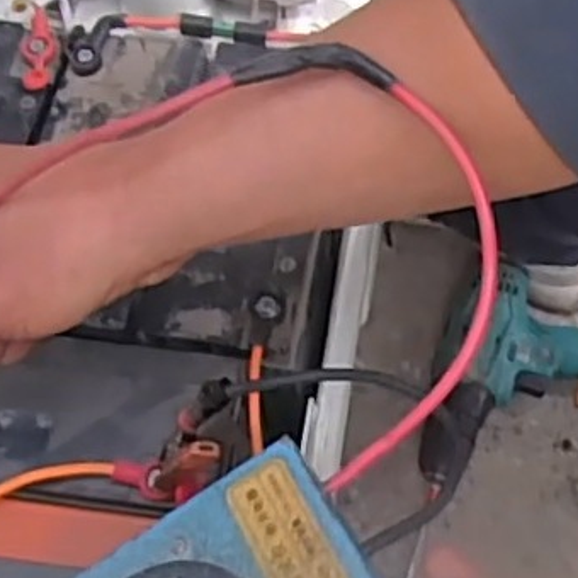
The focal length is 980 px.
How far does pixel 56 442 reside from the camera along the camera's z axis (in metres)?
0.429

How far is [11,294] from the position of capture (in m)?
0.354

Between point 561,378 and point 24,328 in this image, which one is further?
point 561,378

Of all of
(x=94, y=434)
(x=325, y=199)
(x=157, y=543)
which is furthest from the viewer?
(x=94, y=434)

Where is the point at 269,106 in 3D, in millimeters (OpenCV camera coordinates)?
(-6, -61, 324)

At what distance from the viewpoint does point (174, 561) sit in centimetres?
29.7

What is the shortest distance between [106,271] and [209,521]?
0.104 m

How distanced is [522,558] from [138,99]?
1.322 ft

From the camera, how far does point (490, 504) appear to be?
2.291ft

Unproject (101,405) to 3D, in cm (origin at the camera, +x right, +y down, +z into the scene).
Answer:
(-8.2, 5.1, 43.3)

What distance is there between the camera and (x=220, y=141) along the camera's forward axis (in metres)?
0.331

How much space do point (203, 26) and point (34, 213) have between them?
0.212 m

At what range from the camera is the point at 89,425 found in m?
0.430

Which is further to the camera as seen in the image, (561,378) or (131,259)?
(561,378)

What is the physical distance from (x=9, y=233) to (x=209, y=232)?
0.228ft

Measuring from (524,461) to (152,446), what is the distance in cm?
38.5

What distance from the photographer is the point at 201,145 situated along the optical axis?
332 millimetres

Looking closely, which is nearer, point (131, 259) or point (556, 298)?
point (131, 259)

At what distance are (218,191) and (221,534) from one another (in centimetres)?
11.7

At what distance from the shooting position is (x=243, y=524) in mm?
295

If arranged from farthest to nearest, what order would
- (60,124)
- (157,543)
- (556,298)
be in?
(556,298), (60,124), (157,543)

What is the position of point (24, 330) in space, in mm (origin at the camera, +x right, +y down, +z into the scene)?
(-95, 15, 361)

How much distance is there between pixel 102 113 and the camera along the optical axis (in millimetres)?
510
